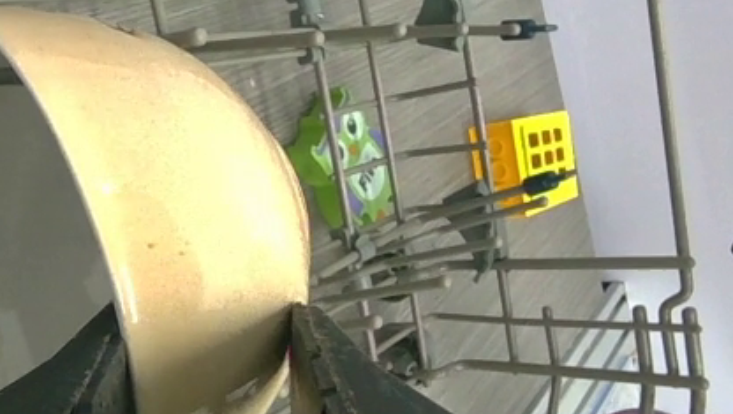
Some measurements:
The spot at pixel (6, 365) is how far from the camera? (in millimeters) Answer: That's 204 millimeters.
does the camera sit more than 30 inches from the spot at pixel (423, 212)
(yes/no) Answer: No
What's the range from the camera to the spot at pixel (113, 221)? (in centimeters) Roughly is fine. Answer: 11 centimeters.
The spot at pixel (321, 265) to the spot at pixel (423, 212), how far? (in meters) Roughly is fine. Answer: That's roughly 0.08 meters.
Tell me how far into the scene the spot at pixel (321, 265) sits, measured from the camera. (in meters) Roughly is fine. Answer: The camera is 0.39 meters from the spot at pixel (321, 265).
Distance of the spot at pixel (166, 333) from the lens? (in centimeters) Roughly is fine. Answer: Roughly 11 centimeters.
